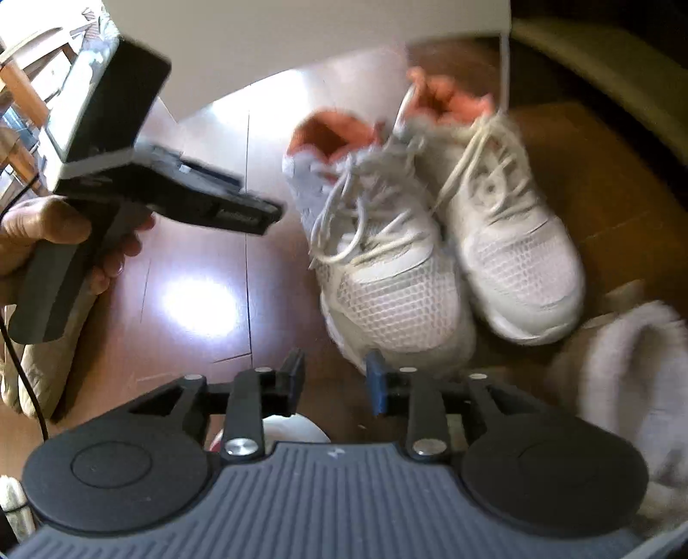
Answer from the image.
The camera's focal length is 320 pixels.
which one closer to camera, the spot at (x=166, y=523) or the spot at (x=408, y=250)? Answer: spot at (x=166, y=523)
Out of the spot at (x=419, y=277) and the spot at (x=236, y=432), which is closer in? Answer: spot at (x=236, y=432)
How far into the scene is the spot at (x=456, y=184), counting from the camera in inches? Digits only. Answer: 7.2
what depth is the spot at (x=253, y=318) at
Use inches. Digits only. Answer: 10.4
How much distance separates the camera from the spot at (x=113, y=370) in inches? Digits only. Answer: 10.9
